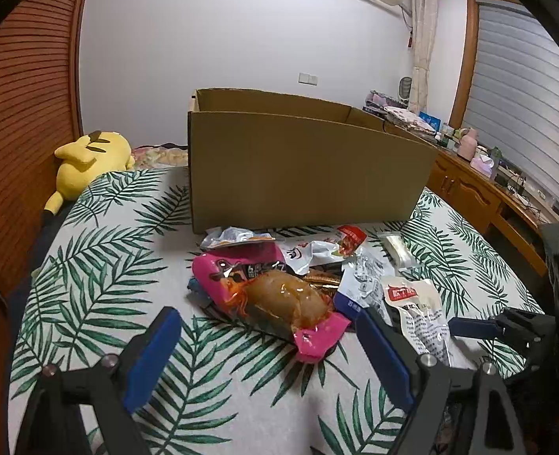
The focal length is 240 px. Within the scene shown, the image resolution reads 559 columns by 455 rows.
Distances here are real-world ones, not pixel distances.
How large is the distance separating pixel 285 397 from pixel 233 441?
0.146ft

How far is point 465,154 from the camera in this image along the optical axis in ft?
4.22

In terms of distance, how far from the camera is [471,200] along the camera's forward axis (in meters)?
1.12

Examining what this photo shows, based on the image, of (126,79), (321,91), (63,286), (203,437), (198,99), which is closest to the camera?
(203,437)

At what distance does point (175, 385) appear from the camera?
11.8 centimetres

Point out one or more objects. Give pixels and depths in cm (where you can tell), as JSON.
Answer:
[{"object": "open cardboard box", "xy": [303, 170], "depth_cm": 22.9}, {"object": "wooden cabinet", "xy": [480, 202]}, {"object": "yellow plush toy", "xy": [91, 158], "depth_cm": 61.0}, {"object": "pink packet", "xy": [272, 296], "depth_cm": 15.6}]

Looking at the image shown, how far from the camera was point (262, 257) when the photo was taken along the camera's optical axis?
0.19m

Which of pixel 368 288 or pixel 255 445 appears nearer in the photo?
pixel 255 445

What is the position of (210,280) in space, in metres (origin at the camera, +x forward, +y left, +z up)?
(0.162, 0.048, -0.037)

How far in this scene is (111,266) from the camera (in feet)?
0.60

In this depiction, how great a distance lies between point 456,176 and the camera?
47.75 inches

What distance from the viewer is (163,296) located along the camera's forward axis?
17.3 centimetres

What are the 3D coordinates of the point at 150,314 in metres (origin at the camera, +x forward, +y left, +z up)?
(0.156, 0.098, -0.065)

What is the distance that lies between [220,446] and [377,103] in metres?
2.38

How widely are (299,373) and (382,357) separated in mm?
80

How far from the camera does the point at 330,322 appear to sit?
0.15 metres

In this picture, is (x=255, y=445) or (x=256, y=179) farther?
(x=256, y=179)

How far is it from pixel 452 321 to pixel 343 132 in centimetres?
21.1
